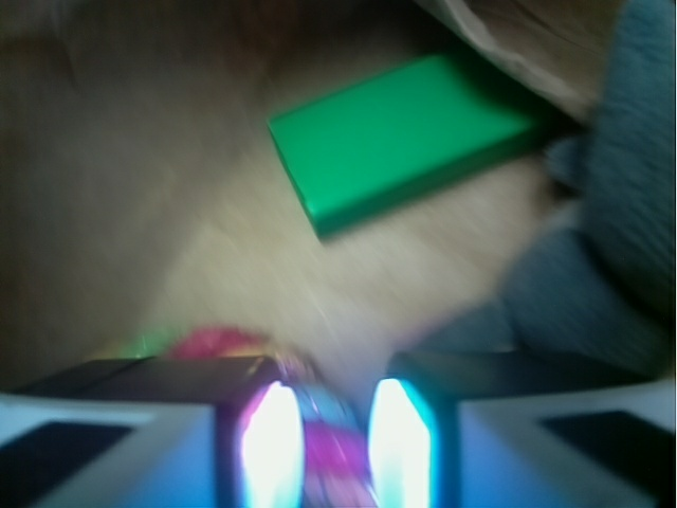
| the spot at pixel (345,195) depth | 7.4 centimetres |
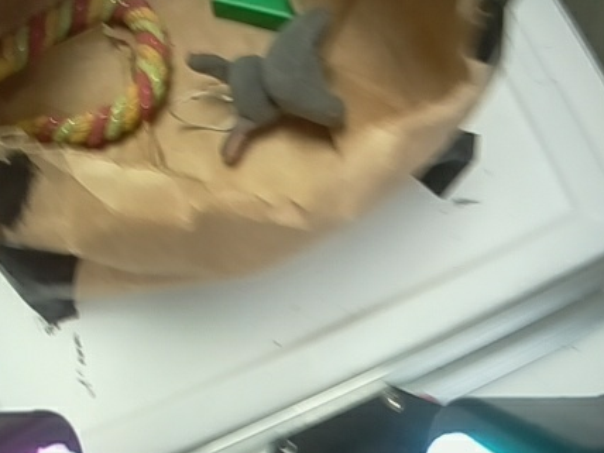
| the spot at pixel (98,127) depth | 25.3 centimetres |
